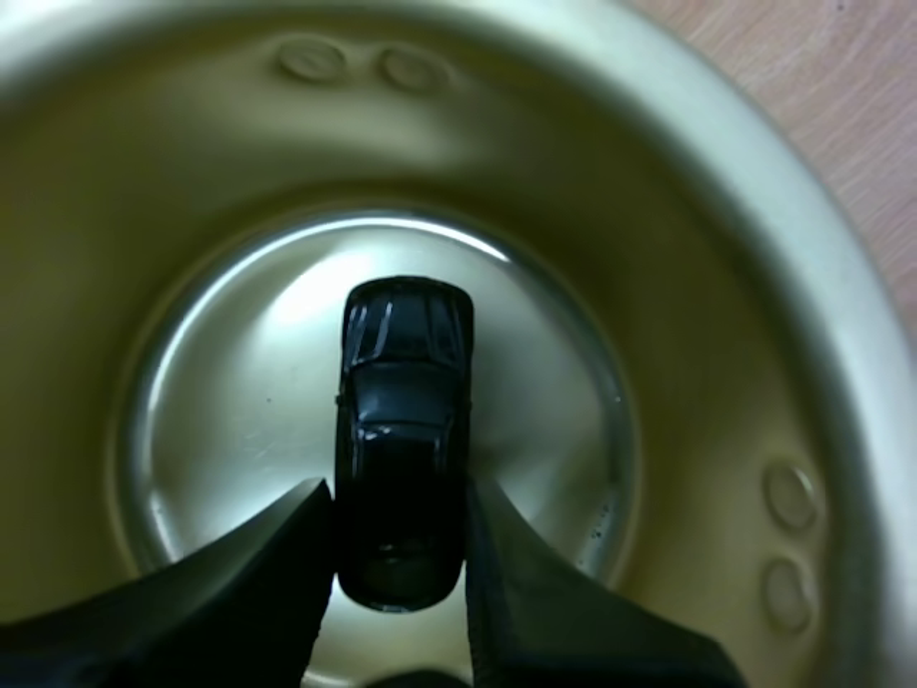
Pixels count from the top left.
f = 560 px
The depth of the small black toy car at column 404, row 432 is 0.103 m.
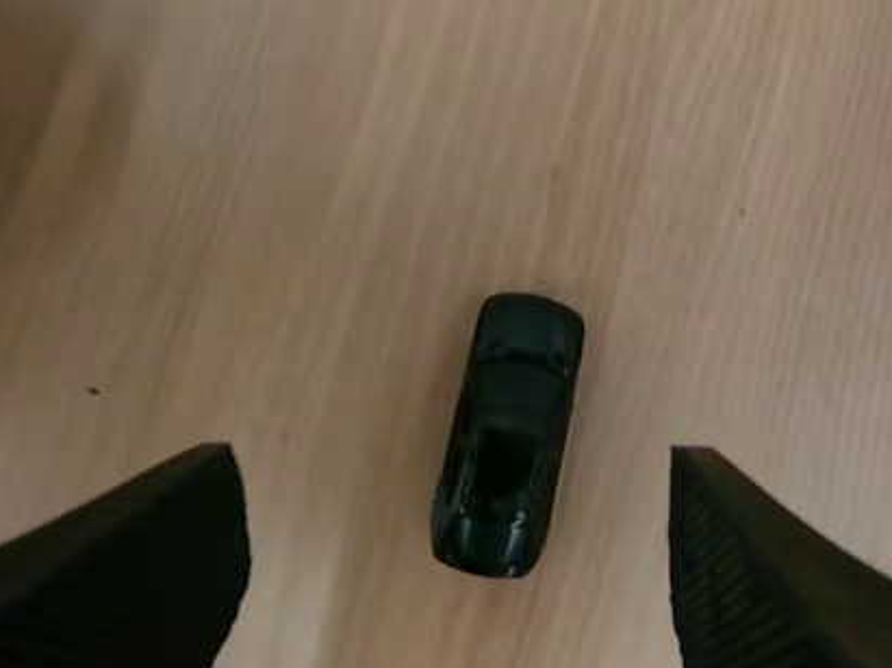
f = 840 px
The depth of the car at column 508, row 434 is 0.197 m.
